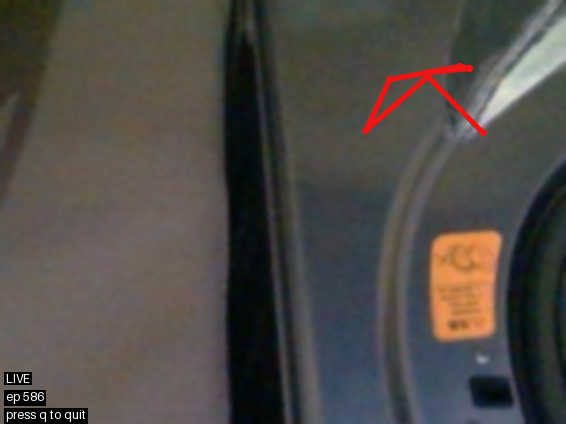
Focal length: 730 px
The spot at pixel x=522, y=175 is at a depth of 410 mm.
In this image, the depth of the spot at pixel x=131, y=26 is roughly 449 mm.
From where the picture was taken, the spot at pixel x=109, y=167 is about 388 mm away.
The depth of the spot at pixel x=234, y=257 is 395 mm.
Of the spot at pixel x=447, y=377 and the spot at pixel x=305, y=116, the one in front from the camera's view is the spot at pixel x=447, y=377.
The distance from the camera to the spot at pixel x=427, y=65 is 439 mm.
